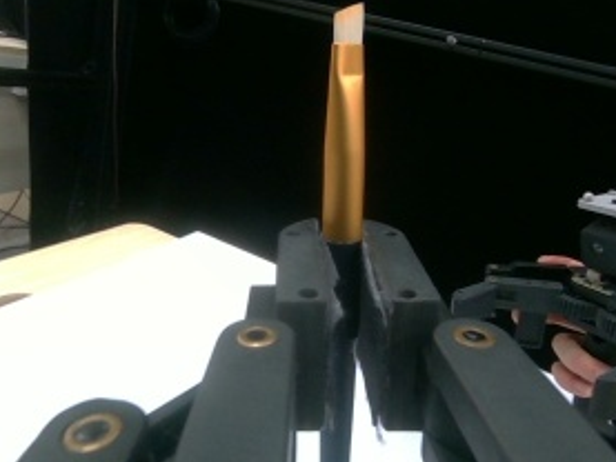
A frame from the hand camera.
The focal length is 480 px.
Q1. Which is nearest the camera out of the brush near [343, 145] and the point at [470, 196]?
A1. brush near [343, 145]

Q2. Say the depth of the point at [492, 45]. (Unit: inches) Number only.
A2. 41.8

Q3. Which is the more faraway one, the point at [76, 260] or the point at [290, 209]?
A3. point at [290, 209]

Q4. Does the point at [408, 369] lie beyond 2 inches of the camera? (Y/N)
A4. Y

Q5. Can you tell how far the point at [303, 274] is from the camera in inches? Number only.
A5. 3.4

